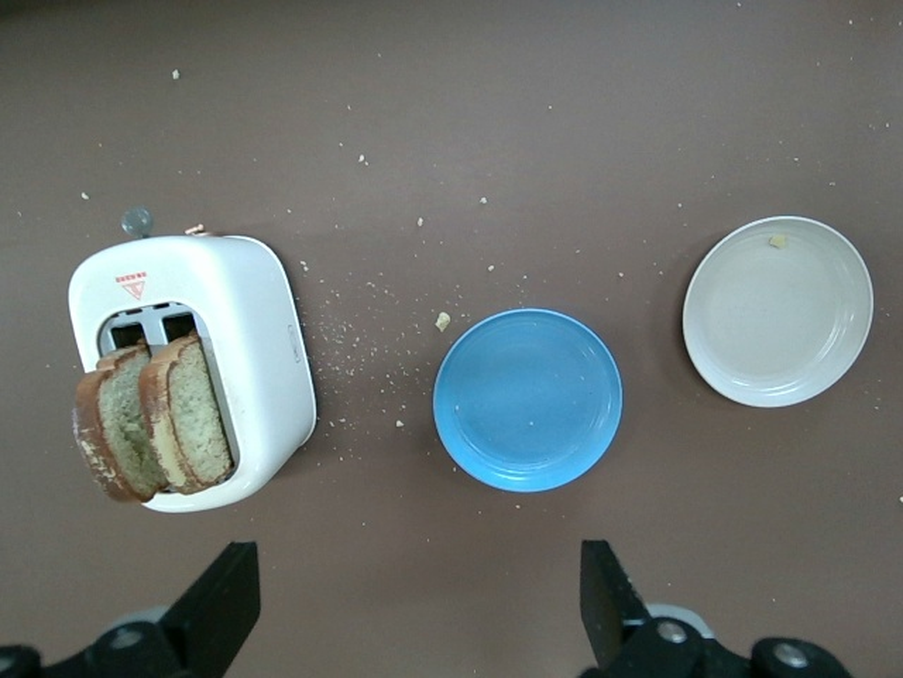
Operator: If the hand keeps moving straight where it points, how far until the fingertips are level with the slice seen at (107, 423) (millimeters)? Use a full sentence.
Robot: The approach-axis offset between the TCP and the slice seen at (107, 423) is 205 mm.
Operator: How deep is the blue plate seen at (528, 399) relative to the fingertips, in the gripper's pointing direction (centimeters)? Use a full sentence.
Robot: The fingertips would draw level with the blue plate seen at (528, 399) after a forward move of 42.6 cm.
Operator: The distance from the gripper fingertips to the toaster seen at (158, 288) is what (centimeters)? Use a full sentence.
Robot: The distance separating the toaster seen at (158, 288) from the fingertips is 34.8 cm.
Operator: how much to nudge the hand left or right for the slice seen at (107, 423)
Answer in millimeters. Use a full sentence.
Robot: To line the gripper up with the slice seen at (107, 423), it needs to move 227 mm to the left.
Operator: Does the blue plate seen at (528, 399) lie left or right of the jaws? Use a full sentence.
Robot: Measured against the claw, the blue plate seen at (528, 399) lies right.
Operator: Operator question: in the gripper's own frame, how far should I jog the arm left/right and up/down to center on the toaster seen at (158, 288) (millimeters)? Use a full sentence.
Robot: To center the toaster seen at (158, 288) on the tool axis, the gripper moves 217 mm to the left and 83 mm up.
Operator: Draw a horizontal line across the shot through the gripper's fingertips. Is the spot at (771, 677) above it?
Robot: No.
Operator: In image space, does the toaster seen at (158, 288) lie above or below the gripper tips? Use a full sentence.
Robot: In the picture, the toaster seen at (158, 288) is above the gripper tips.
